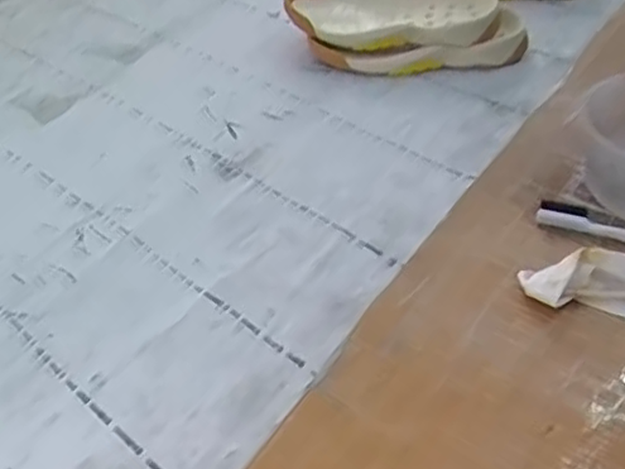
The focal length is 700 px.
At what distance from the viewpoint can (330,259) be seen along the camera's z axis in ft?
1.97

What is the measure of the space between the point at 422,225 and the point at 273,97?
27.8 centimetres

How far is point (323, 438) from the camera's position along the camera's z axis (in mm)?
451

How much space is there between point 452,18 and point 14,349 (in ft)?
1.96

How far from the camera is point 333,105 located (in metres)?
0.79

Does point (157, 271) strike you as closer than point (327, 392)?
No

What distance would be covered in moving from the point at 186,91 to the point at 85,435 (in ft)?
1.47

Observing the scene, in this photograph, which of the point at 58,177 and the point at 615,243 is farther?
the point at 58,177

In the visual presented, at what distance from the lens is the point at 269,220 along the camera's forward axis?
2.143 ft

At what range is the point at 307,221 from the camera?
25.66 inches

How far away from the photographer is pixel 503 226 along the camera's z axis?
0.58 metres

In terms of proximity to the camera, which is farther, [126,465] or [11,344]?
[11,344]

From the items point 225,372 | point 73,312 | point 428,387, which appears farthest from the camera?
point 73,312

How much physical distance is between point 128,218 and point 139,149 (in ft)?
0.36

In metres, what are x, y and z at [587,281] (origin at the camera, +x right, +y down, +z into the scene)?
(0.204, 0.035, 0.522)

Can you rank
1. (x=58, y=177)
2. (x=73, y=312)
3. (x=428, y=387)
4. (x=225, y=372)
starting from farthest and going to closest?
(x=58, y=177), (x=73, y=312), (x=225, y=372), (x=428, y=387)

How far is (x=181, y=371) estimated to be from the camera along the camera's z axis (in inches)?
21.16

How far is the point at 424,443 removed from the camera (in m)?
0.44

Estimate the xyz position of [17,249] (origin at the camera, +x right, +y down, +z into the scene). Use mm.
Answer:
(-271, 14, 645)

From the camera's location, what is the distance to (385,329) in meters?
0.50

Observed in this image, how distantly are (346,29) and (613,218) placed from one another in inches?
16.50

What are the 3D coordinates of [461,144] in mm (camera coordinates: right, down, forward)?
(153, -92, 725)
